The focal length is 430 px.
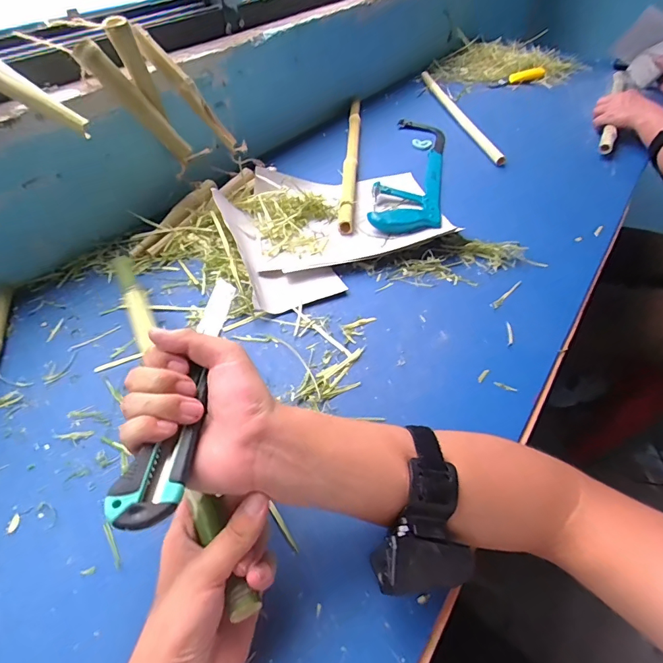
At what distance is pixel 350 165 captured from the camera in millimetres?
732

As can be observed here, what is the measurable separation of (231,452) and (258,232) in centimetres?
40.5

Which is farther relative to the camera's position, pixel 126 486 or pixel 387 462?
pixel 387 462

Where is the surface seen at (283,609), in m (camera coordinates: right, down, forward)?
(-0.036, 0.208, 0.317)

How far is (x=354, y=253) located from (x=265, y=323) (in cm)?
17.0

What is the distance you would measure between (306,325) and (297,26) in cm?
58.0

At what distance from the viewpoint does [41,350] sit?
481 mm

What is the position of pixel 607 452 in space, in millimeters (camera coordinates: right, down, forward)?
(888, 389, 1370)

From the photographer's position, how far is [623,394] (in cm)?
119.2

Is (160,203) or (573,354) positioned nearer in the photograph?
(160,203)

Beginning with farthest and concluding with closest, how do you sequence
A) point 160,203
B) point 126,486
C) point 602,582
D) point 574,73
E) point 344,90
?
point 574,73 > point 344,90 > point 160,203 > point 602,582 > point 126,486

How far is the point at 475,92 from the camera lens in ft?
3.29

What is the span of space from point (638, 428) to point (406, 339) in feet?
3.73

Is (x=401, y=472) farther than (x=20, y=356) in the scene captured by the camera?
No

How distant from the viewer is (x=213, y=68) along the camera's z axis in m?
0.65

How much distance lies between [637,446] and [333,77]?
133.5 cm

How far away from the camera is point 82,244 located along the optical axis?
1.960 ft

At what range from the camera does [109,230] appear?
614 millimetres

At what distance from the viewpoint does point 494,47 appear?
118.2 cm

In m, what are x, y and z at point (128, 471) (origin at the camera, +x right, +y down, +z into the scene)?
(-0.127, 0.088, 0.267)

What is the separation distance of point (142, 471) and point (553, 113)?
1.14 m

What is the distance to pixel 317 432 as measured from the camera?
0.29 m

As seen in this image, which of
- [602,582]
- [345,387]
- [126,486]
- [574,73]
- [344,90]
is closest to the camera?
[126,486]
